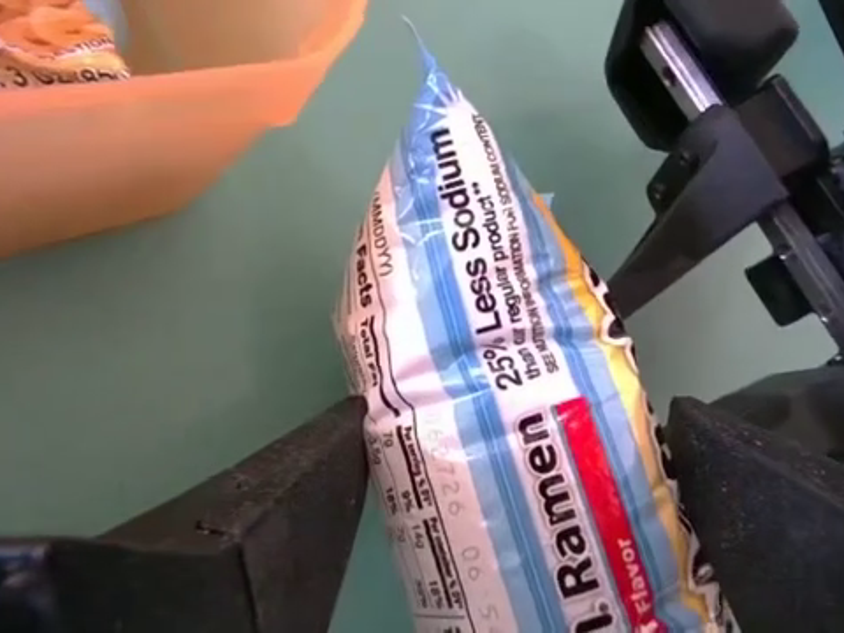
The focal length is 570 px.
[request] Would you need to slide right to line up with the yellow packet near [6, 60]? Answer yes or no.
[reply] no
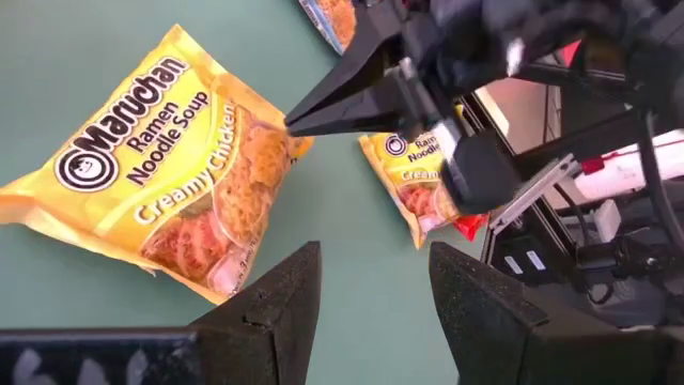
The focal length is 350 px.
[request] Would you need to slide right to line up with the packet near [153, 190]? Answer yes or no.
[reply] no
